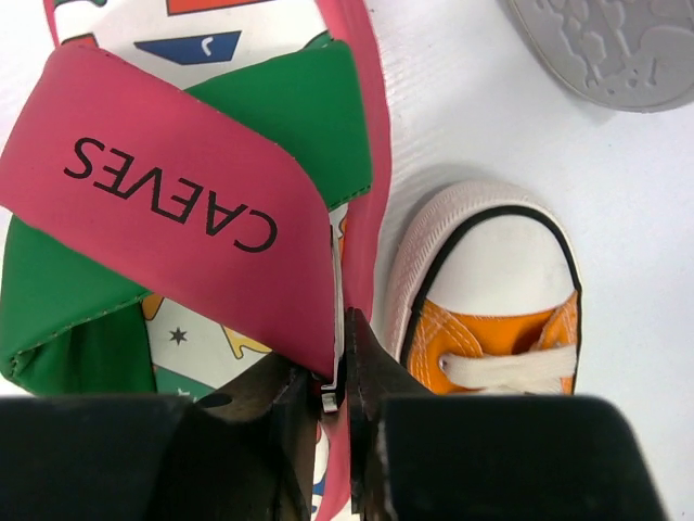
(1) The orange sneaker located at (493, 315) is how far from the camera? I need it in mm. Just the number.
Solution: 163
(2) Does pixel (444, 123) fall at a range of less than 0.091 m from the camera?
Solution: No.
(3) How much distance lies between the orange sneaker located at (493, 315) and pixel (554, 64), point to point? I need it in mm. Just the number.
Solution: 110
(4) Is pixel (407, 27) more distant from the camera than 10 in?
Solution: No.
